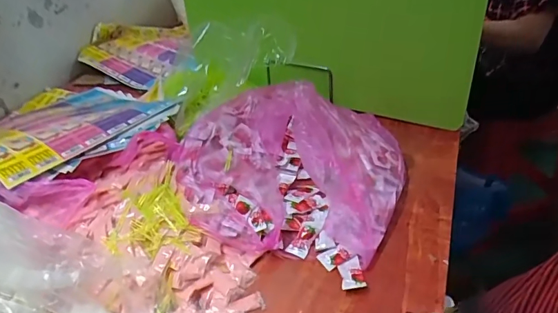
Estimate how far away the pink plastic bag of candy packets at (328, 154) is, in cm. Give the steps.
Edges: (186, 133), (392, 215)
Real size ≈ 33.5 cm
Size in pixels = √((392 - 186)² + (215 - 133)²) = 222 px
Focal length ≈ 430 px
Depth = focal length × real size / size in pixels = 430 × 33.5 / 222 = 64.9 cm
